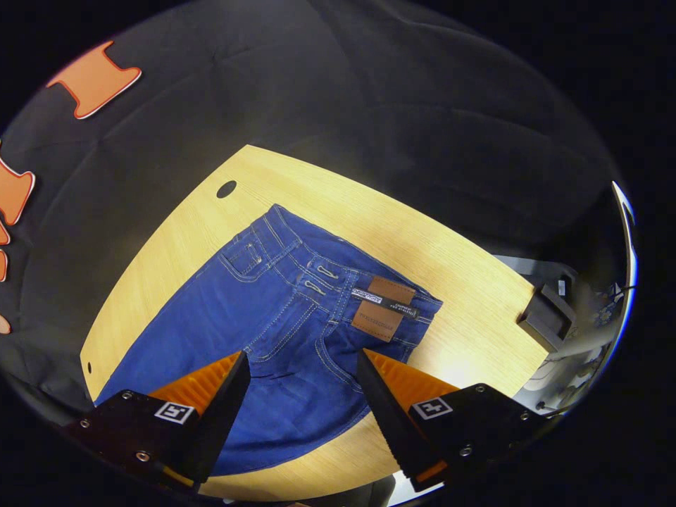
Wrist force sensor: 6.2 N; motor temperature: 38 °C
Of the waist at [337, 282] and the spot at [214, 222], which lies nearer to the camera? waist at [337, 282]
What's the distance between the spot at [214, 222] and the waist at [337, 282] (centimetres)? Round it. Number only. 33
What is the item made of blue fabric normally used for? Wearing as clothing
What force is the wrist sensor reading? The wrist force sensor reads 6.2 N.
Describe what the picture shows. A blue denim garment with brown tags lies on a light wooden table, seen through a wide-angle lens between two black and orange gripper jaws.
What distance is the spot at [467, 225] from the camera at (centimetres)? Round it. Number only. 78
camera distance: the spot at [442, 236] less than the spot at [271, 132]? yes
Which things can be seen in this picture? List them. Denim garment, wooden table, gripper jaws, black cloth, orange shapes
